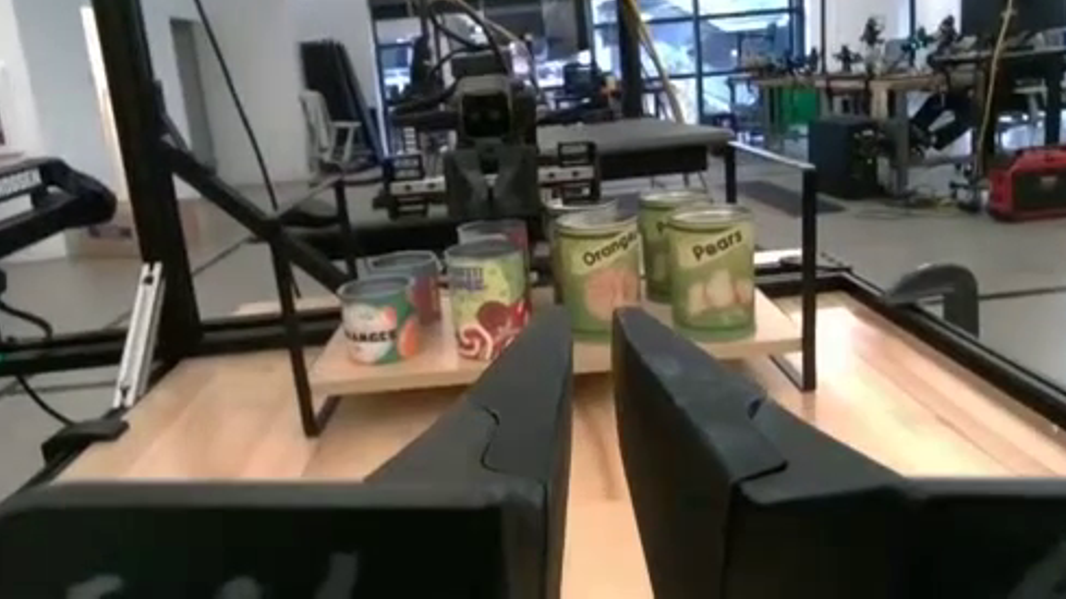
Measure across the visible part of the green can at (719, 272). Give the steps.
True size ≈ 6.3 cm
Edges: (673, 274), (754, 272)
Size in pixels = √((754 − 673)² + (274 − 272)²) = 81 px
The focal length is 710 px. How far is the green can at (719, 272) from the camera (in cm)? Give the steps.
Distance from the camera = focal length × true size / size in pixels = 710 × 6.3 / 81 = 55.2 cm
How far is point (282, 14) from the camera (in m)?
5.948
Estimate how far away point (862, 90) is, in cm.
538.0
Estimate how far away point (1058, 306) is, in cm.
288.7
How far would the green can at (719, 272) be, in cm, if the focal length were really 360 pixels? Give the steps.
Distance from the camera = focal length × true size / size in pixels = 360 × 6.3 / 81 = 28.0 cm
